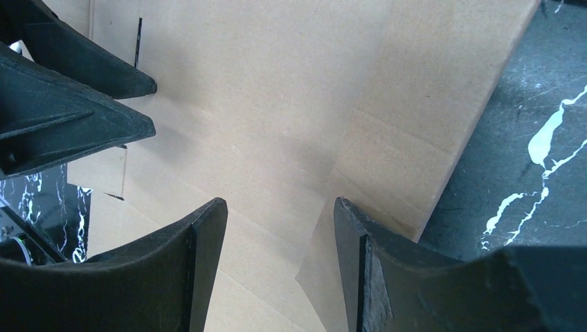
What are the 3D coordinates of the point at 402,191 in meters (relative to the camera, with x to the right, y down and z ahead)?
(0.050, 0.010, 0.138)

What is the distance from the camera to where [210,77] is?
0.750 feet

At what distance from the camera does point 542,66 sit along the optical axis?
136 millimetres

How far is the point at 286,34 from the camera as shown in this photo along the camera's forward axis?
19.2 centimetres

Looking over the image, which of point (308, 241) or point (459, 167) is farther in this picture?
point (308, 241)

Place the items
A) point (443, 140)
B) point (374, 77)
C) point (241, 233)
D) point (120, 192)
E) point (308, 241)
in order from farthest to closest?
point (120, 192) > point (241, 233) > point (308, 241) > point (374, 77) > point (443, 140)

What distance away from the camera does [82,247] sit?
381 millimetres

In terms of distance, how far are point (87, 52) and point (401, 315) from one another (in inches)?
10.76

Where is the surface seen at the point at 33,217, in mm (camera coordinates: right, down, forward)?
(-386, 72, 439)

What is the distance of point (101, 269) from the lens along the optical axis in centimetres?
5.7

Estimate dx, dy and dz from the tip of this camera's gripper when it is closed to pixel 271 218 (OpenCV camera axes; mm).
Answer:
(-9, 19, 76)

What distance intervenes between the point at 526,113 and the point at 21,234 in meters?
0.62

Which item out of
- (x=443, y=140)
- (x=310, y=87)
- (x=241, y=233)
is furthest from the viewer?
(x=241, y=233)

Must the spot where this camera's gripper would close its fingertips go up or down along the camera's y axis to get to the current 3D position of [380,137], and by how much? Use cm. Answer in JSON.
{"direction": "up", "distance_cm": 3.3}

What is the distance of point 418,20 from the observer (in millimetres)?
136

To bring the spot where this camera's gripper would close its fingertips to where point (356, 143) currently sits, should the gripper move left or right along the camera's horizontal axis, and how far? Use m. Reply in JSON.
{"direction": "right", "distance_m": 0.039}

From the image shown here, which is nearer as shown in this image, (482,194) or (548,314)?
(548,314)

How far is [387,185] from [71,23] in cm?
35.3

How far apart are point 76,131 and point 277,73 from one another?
12.6 centimetres

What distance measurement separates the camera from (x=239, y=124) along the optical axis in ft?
0.73

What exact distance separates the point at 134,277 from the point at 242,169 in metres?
0.17

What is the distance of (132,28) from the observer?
262 mm

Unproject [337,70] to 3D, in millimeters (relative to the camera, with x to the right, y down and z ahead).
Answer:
(26, -60, 181)

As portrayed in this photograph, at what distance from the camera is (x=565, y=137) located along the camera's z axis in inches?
5.38

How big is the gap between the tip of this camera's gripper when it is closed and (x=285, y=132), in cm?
7.1

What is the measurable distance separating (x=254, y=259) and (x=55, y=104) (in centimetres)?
16.5
